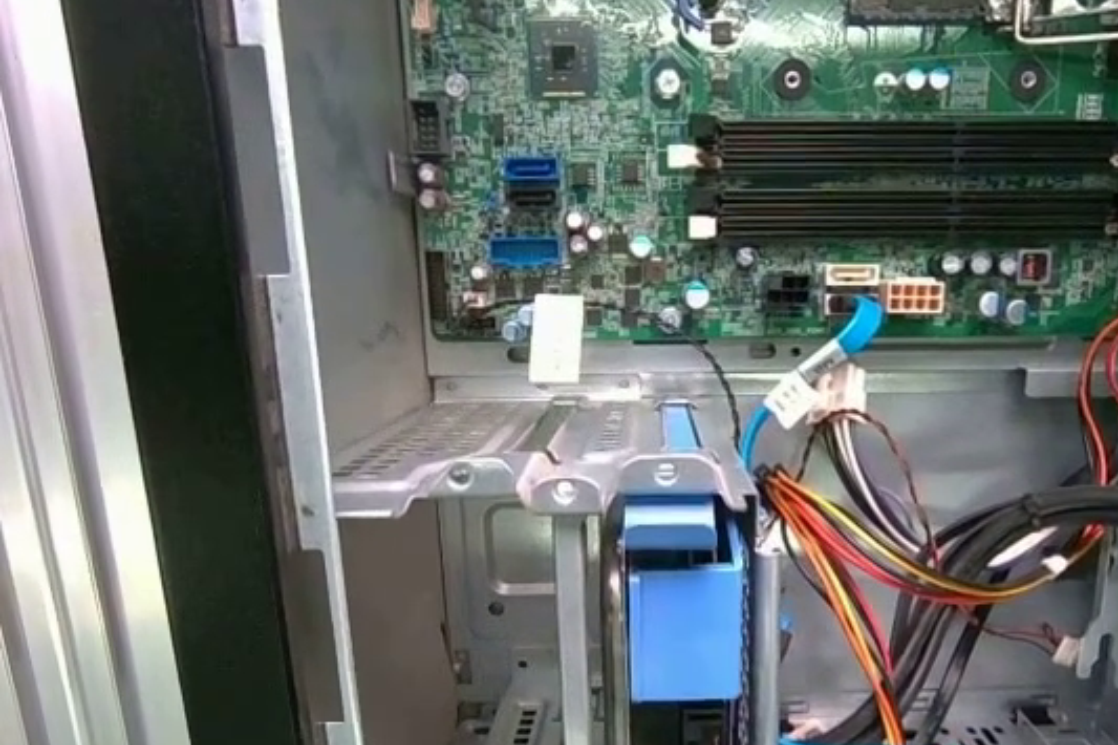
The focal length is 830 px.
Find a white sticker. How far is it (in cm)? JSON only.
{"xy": [556, 320], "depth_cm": 22.1}
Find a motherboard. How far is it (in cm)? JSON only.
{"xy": [710, 160], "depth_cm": 25.2}
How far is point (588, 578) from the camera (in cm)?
15.8
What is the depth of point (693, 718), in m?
0.16
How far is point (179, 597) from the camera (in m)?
0.13
